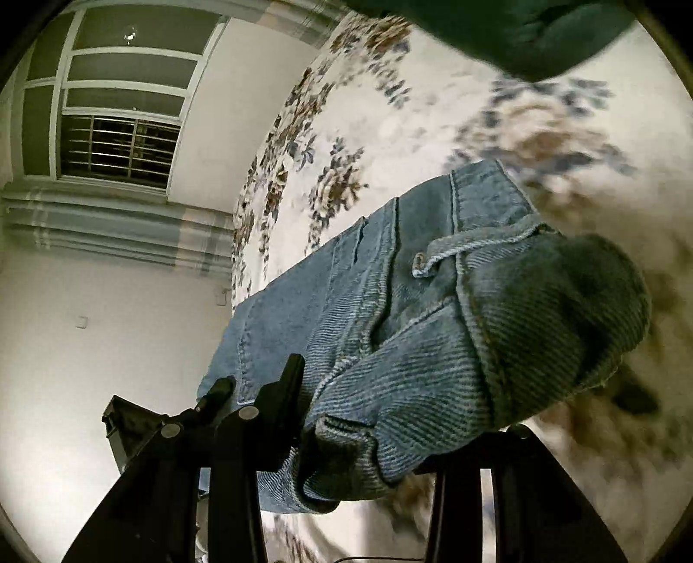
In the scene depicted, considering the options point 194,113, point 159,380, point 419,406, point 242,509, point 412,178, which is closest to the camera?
point 242,509

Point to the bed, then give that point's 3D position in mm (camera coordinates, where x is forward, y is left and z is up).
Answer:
(346, 143), at (422, -3, 266)

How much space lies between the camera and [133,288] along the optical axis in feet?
5.220

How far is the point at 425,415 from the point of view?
6.2 cm

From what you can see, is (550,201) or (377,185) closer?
(550,201)

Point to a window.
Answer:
(113, 126)

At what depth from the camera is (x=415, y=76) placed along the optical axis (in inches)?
11.36

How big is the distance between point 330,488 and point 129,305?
2173mm

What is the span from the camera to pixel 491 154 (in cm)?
20.9

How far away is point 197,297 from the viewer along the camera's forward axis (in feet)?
6.270

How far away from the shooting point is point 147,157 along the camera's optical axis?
1273 millimetres

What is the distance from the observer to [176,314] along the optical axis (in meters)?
1.746

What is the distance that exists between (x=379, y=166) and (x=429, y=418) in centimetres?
36.0

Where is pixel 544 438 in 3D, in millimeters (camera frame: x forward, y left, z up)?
(143, -159, -115)

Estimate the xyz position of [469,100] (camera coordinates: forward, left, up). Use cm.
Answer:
(22.4, -14.4, 22.3)

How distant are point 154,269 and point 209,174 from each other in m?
0.947

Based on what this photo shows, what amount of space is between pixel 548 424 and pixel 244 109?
5.250ft

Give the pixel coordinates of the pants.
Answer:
[433,328]

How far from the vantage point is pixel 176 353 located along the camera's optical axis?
1607 mm

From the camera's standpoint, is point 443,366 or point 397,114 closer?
point 443,366
